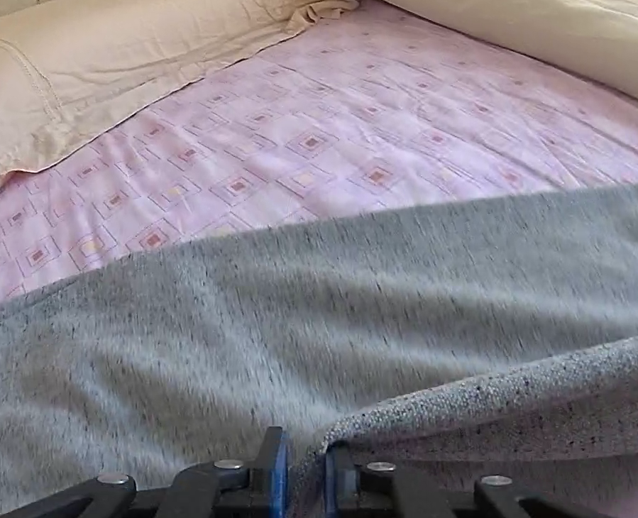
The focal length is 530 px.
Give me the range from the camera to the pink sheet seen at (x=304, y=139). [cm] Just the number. 46.6
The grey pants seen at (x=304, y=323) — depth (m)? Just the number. 0.309
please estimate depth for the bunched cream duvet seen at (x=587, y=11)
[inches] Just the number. 20.7
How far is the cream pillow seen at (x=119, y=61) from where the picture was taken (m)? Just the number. 0.563
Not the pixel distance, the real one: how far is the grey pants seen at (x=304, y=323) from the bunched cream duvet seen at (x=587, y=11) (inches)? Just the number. 20.5
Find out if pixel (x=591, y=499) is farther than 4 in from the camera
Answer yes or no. Yes.
